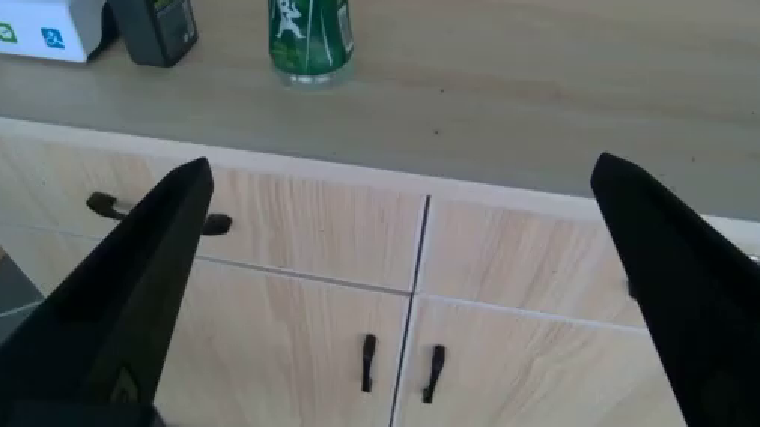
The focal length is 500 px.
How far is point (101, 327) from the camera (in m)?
0.076
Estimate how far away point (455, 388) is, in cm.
65.3
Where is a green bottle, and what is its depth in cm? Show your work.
Pixel: (309, 26)
Edges: (267, 4), (347, 1)
Span in pixels = √((347 - 267)² + (4 - 1)²) = 80 px
Physical span ≈ 5.9 cm
Depth = focal length × physical span / span in pixels = 500 × 5.9 / 80 = 36.9 cm
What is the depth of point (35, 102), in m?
0.406
